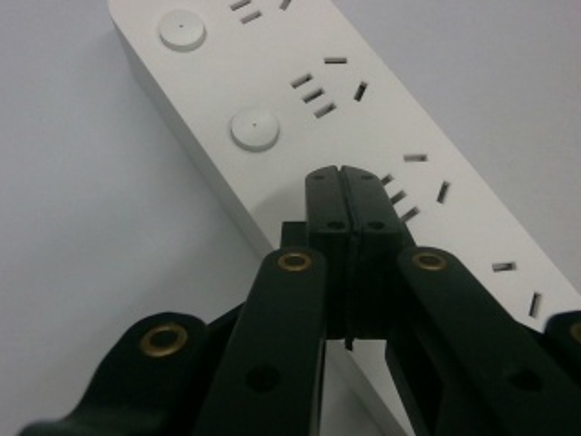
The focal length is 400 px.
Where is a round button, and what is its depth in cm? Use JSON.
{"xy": [255, 128], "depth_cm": 12.1}
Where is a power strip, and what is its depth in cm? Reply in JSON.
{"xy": [307, 100], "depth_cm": 12.9}
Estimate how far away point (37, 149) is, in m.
0.14
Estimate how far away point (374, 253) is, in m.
0.08
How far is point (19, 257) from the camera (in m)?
0.13
